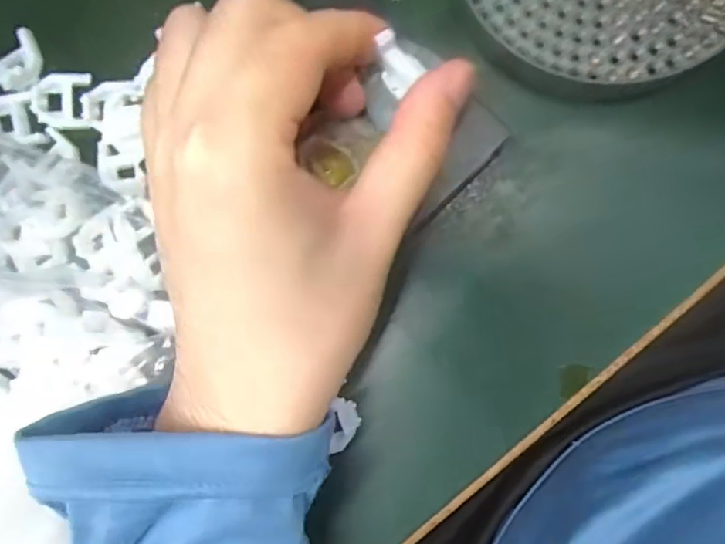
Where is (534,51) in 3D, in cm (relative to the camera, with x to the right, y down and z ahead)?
(6.3, -8.0, 21.3)

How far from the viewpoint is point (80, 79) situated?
0.24 m

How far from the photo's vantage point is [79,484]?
165mm

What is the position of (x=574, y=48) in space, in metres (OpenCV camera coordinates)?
(0.077, -0.081, 0.212)

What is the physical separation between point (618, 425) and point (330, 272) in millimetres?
281

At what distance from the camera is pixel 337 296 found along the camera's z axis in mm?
159

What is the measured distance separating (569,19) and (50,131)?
207mm

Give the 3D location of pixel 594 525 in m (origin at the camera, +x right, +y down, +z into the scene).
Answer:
(0.121, 0.133, 0.309)

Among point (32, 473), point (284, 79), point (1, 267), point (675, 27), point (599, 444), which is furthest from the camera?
point (599, 444)

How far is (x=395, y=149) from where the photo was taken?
0.17 metres

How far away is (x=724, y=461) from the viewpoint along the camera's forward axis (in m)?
0.30

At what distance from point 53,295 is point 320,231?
0.470ft

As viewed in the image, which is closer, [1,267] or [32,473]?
[32,473]

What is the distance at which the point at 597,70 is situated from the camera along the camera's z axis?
0.21m

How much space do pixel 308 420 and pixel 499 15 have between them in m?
0.16

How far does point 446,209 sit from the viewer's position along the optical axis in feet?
0.74

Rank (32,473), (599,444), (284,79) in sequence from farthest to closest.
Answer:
1. (599,444)
2. (32,473)
3. (284,79)

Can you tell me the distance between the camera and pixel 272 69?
0.468 ft

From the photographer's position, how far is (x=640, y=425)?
35.2 centimetres

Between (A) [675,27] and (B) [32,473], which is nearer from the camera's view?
(B) [32,473]

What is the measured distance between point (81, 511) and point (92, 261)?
0.10 m

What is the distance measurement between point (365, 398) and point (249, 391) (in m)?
0.08

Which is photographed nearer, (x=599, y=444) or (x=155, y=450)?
(x=155, y=450)
